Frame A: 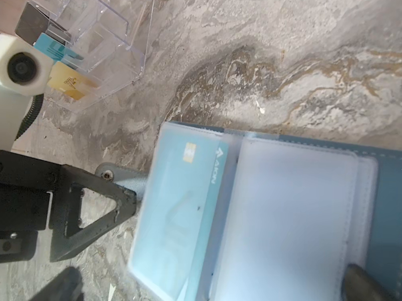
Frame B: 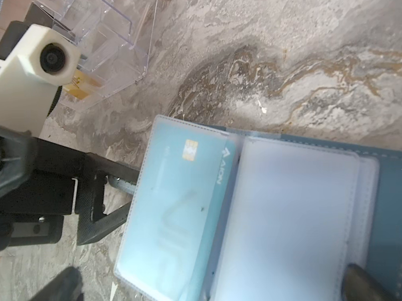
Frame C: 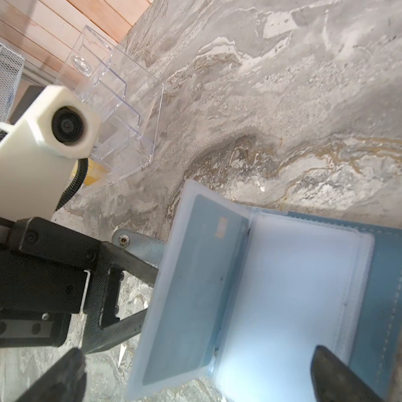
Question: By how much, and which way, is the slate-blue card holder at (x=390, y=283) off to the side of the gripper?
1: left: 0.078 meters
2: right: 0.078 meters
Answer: 2

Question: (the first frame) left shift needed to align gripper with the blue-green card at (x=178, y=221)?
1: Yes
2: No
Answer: 1

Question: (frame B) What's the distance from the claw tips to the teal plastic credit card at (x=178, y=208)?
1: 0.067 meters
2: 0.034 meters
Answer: 1

